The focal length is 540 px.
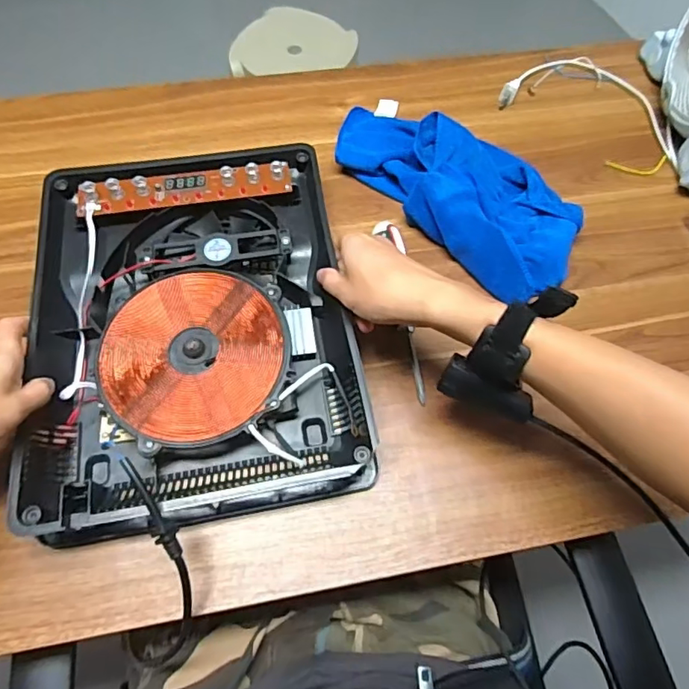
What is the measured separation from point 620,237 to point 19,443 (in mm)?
613

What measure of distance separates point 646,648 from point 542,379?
32.6 centimetres

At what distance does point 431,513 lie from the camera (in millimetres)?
470

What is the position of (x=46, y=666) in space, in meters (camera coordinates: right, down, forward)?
(-0.258, 0.273, 0.495)

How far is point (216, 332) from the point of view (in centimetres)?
46.4

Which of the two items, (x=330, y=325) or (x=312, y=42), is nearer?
(x=330, y=325)

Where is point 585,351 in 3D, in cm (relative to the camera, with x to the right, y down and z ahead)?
(15.5, 0.2, 35.0)

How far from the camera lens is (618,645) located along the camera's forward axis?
0.521m

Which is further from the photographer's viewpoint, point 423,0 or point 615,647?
point 423,0

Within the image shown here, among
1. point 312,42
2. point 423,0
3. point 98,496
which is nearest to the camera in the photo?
point 98,496

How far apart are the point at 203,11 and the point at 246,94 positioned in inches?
75.85

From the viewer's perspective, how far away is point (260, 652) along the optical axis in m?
0.544

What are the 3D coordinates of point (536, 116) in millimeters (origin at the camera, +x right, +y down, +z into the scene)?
(242, -292, 653)

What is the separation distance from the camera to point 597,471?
18.86 inches

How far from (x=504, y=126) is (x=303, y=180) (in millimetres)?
275

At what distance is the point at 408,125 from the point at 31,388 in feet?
1.585

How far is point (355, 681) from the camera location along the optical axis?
1.666ft

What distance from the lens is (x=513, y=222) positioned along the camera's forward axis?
542 mm

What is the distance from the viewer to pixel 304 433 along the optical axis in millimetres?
474

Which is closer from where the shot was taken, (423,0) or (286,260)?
(286,260)

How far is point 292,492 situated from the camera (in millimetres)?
466

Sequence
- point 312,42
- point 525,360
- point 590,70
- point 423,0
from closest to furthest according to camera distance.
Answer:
point 525,360 < point 590,70 < point 312,42 < point 423,0

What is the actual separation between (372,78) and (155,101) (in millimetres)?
282
